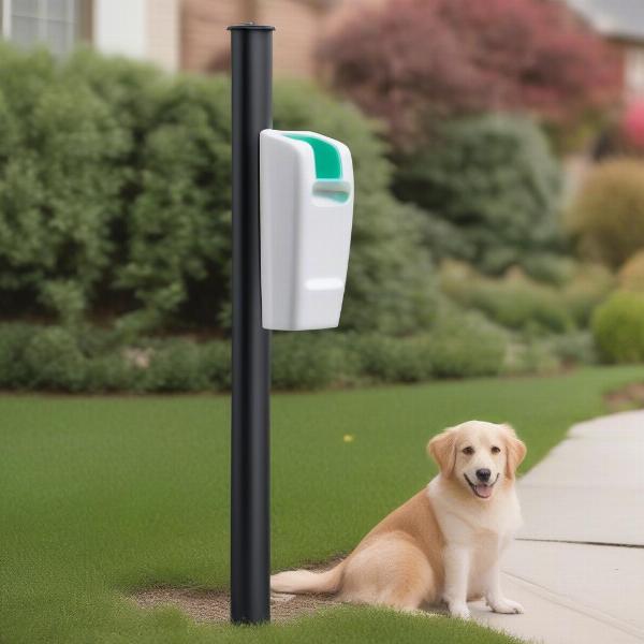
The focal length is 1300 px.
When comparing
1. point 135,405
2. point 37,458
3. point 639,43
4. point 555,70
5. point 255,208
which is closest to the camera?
point 255,208

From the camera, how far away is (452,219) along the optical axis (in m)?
18.6

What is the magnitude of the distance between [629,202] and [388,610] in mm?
14662

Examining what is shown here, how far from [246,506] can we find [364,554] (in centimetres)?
61

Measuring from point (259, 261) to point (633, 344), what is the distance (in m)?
9.83

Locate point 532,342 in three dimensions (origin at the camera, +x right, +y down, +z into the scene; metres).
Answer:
(2.14, 0.21, 13.20)

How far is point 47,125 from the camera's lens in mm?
10930

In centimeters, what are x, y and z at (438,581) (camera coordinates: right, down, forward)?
(40, 89, 448)

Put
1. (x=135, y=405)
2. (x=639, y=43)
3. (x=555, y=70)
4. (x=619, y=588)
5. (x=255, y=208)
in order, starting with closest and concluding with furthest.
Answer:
(x=255, y=208), (x=619, y=588), (x=135, y=405), (x=555, y=70), (x=639, y=43)

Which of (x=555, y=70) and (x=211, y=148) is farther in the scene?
(x=555, y=70)

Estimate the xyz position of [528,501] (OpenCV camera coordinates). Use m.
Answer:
(1.00, 0.87, 6.30)

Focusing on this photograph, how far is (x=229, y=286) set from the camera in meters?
11.4

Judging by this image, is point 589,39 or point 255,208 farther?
point 589,39

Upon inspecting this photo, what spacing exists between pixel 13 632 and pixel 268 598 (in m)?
0.85

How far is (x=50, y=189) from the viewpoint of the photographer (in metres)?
10.9

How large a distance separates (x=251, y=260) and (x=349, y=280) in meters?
7.41

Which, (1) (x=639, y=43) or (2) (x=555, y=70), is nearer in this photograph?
(2) (x=555, y=70)

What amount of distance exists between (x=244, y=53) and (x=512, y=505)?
1.77m

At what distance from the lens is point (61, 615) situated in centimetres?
444

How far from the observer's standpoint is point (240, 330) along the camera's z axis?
4.05 m

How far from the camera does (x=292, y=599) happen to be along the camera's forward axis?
15.5 feet

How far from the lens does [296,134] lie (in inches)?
155

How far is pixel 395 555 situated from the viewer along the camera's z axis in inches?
173
